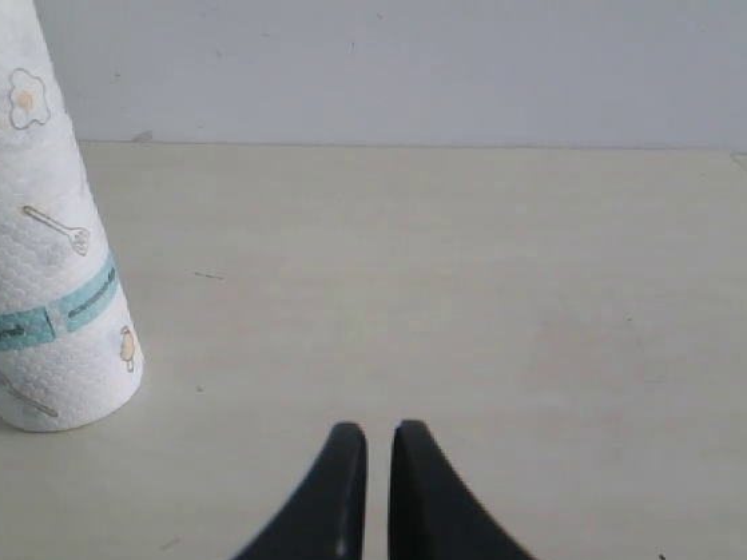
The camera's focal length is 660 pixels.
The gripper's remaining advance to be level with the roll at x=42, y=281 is 7.5 inches.
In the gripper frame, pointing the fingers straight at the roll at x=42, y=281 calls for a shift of 6.1 inches left and 1.2 inches down.
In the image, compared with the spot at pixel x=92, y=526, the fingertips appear higher.
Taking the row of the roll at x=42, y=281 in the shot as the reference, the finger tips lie below it.
